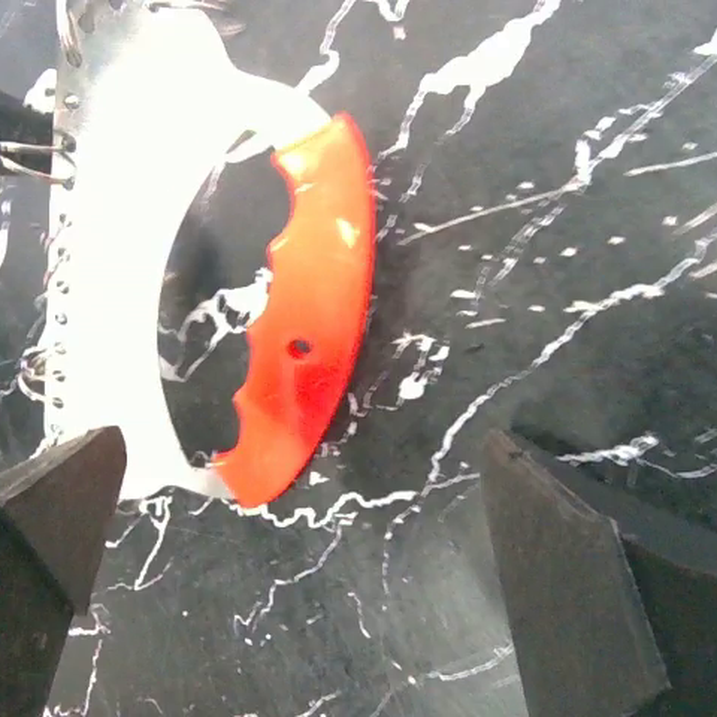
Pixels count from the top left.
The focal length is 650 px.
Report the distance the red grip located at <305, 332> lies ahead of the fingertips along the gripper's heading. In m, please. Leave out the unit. 0.034
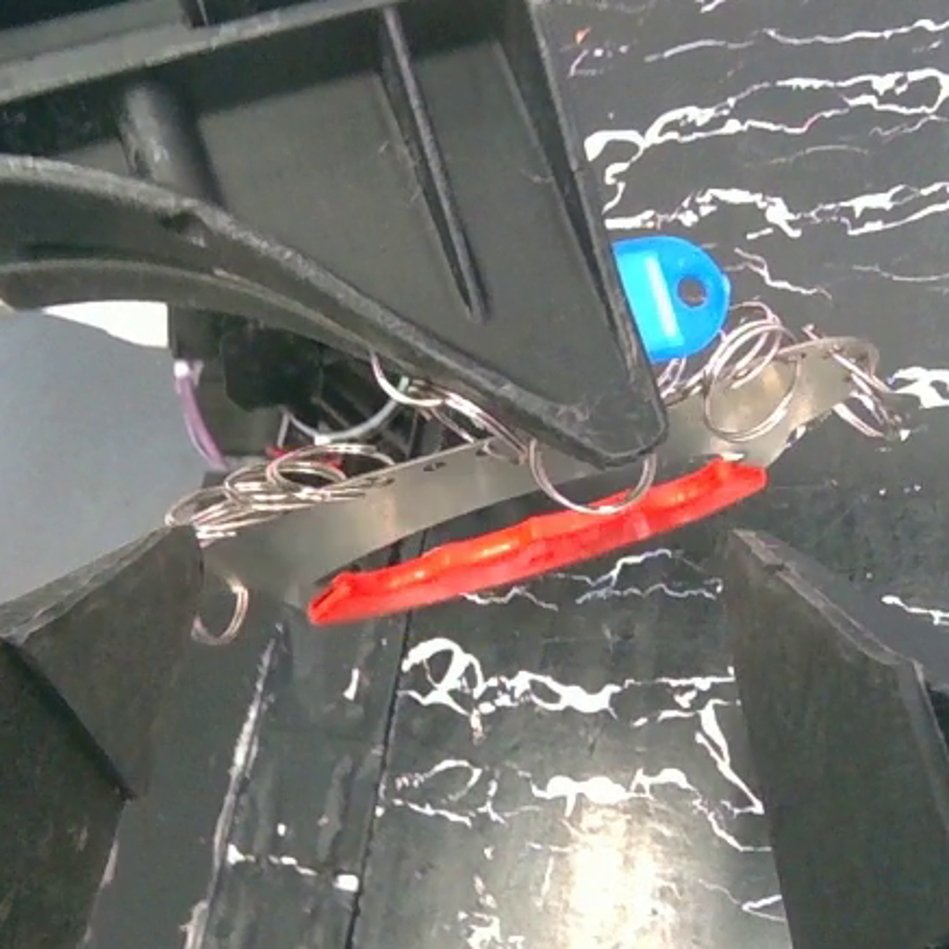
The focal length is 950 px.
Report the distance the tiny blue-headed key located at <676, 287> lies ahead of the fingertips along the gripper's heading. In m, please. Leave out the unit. 0.042
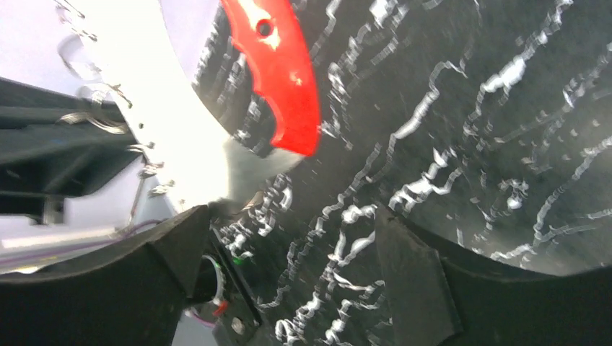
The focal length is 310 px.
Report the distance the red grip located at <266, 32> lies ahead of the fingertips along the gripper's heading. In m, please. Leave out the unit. 0.049
